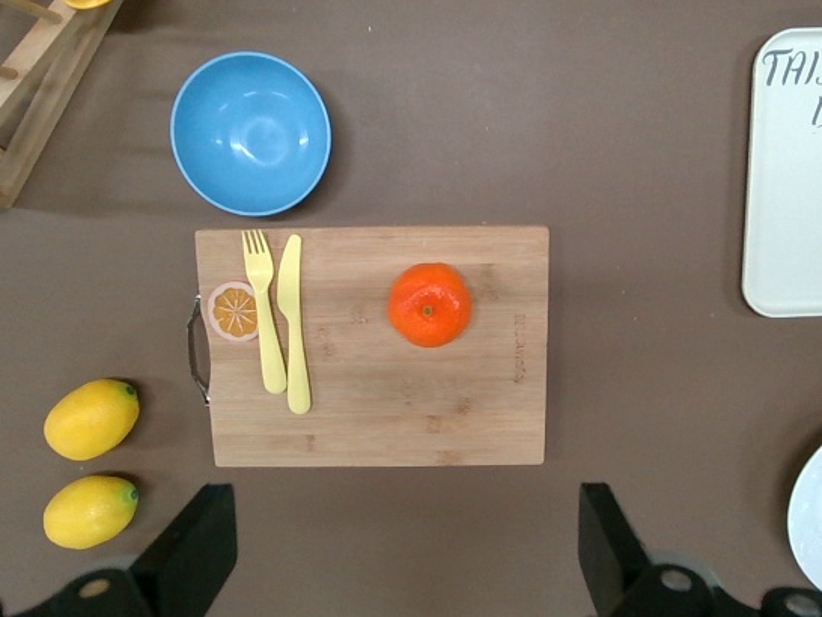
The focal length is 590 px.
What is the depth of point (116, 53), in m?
0.526
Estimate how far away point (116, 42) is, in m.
0.525
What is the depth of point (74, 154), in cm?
54.1
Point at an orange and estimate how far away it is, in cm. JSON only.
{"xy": [429, 306], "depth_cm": 49.0}
